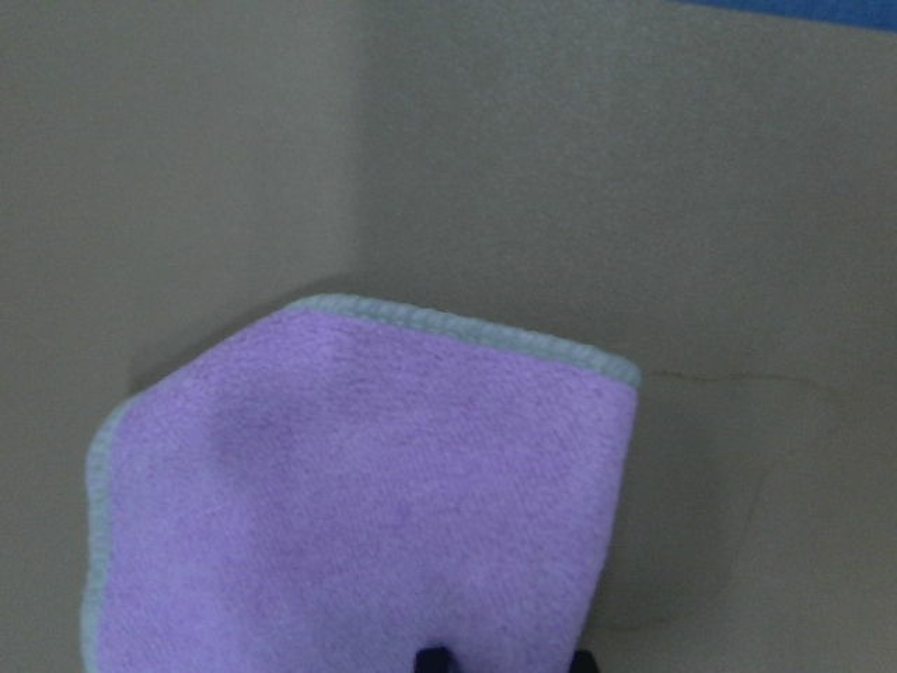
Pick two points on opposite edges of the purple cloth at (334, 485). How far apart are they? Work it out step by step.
Physical span ~ 13.9 cm
Endpoints: (88, 485), (618, 485)
Span in the image = 618 - 88 = 530 px
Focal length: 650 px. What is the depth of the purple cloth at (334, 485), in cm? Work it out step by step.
Distance = focal length * physical span / span in the image = 650 * 13.9 / 530 = 17.0 cm
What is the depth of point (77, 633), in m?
0.186
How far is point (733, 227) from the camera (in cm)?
15.9
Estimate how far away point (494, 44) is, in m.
0.158
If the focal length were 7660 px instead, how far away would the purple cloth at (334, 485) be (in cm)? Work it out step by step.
Distance = focal length * physical span / span in the image = 7660 * 13.9 / 530 = 200.9 cm
